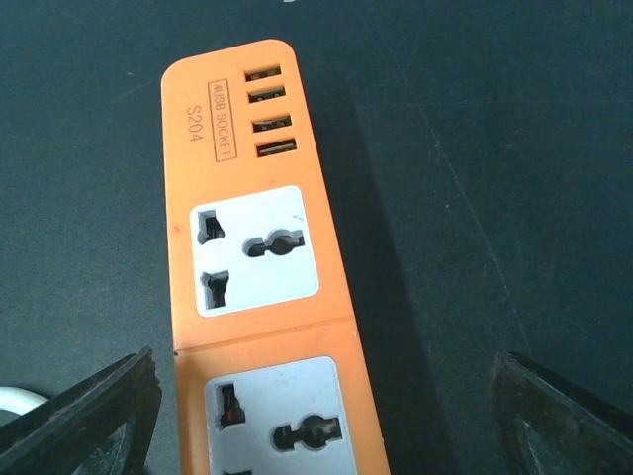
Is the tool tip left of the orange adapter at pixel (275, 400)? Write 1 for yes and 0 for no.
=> 0
